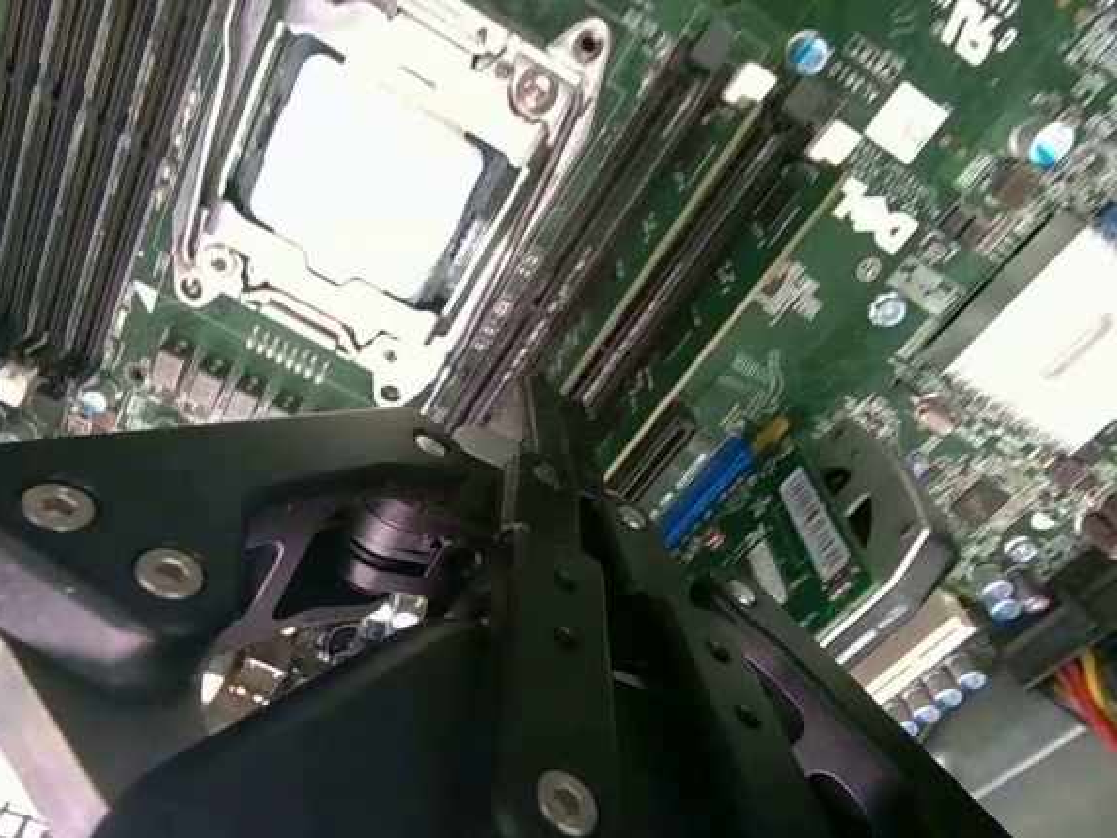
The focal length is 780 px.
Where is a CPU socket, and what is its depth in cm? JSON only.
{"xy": [402, 138], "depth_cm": 16.5}
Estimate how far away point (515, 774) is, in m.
0.064
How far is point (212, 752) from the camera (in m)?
0.062
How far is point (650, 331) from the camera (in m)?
0.188
